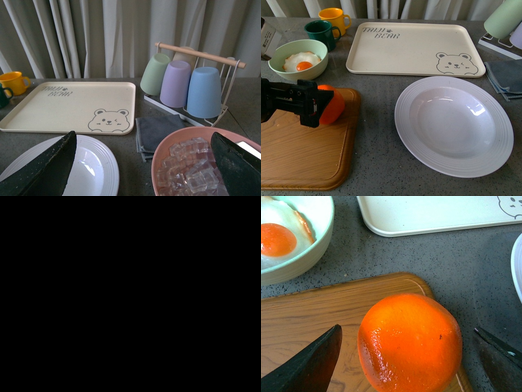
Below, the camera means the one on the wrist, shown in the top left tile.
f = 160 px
Prompt: Given the gripper's current pointing direction, how far ahead of the fingertips is the grey cloth seen at [157, 128]? Tell me briefly.
Response: I'd say 246 mm.

Prompt: How far to the left or right of where the gripper is pointing is the grey cloth seen at [157, 128]? Tell me briefly.
Response: For the grey cloth seen at [157, 128]: 59 mm to the right.

